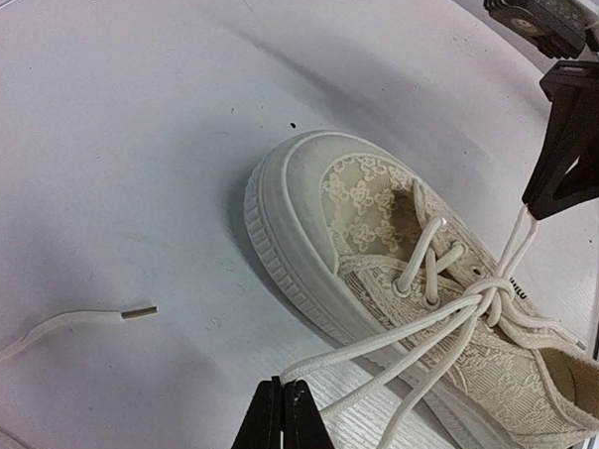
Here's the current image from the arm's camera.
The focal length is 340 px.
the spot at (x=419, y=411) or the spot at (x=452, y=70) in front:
the spot at (x=419, y=411)
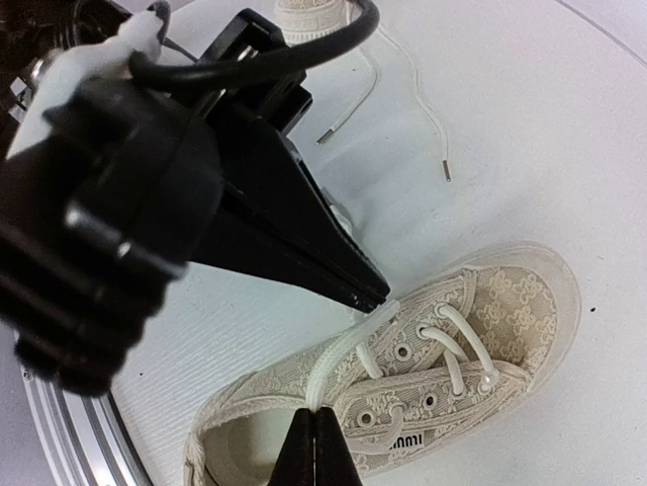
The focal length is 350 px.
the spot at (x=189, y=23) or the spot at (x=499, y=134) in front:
the spot at (x=499, y=134)
